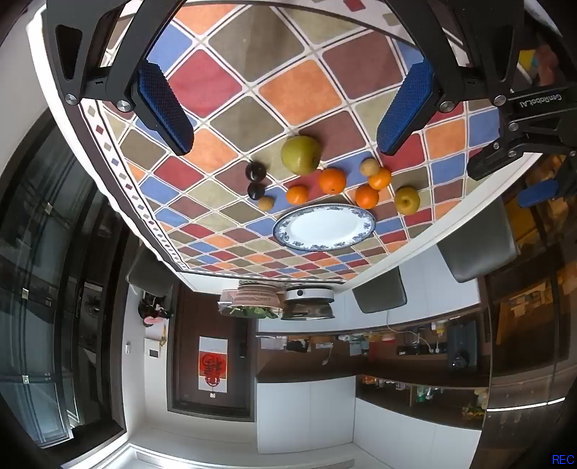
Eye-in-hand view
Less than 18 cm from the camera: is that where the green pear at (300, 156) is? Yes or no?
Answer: No
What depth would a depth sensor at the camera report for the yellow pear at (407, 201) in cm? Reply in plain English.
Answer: The camera depth at the yellow pear at (407, 201) is 32.5 cm.
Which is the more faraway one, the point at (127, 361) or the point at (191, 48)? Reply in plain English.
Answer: Between the point at (127, 361) and the point at (191, 48), the more distant from the lens is the point at (127, 361).
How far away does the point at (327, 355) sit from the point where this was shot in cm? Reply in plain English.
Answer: The distance between the lens and the point at (327, 355) is 210.7 cm.
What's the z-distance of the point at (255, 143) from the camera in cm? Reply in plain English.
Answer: The estimated depth of the point at (255, 143) from the camera is 27.2 cm.
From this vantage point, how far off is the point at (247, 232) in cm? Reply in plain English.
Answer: The distance from the camera to the point at (247, 232) is 49.9 cm.
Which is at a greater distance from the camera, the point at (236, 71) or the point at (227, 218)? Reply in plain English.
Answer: Out of the point at (236, 71) and the point at (227, 218), the one further from the camera is the point at (227, 218).
